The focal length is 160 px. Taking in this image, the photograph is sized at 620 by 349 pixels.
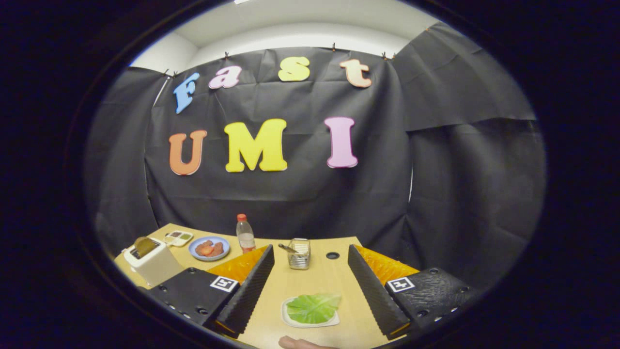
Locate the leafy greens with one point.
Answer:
(313, 308)

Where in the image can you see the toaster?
[150, 263]

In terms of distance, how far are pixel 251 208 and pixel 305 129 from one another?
57.1 centimetres

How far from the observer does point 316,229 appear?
858mm

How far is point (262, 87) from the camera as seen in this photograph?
728 mm

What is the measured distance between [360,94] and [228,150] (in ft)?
2.73

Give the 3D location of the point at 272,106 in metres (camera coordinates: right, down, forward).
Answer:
(-0.231, -0.448, 0.750)

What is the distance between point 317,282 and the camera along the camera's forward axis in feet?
1.31

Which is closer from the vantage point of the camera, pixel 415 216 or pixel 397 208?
pixel 415 216

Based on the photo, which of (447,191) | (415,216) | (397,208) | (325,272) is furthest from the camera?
(397,208)

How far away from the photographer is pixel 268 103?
2.445 ft

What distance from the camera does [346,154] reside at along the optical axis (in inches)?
31.09

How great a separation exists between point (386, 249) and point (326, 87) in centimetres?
118.4

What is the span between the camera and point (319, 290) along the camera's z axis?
35.7cm

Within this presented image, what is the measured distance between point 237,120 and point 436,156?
3.522 ft

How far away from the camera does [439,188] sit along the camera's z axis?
55.9 centimetres

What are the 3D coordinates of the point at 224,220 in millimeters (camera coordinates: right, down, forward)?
(-534, 291, 786)

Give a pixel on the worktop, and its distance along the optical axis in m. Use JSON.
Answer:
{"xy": [315, 279], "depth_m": 0.419}

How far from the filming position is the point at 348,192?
0.84 meters
